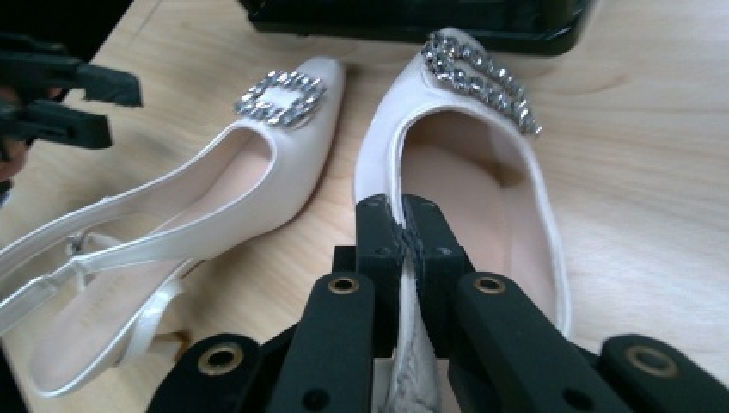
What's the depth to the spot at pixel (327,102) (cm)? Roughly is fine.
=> 22 centimeters.
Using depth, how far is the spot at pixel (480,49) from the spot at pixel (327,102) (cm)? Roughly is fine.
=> About 10 centimeters.
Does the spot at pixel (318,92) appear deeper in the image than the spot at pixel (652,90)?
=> Yes
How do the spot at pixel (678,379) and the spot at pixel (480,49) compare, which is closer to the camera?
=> That would be the spot at pixel (678,379).
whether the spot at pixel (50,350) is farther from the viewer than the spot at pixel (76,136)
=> No
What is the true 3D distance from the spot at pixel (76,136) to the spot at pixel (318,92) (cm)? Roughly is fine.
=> My estimate is 15 centimeters.
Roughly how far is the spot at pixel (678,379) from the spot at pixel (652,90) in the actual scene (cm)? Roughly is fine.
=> The distance is about 16 centimeters.
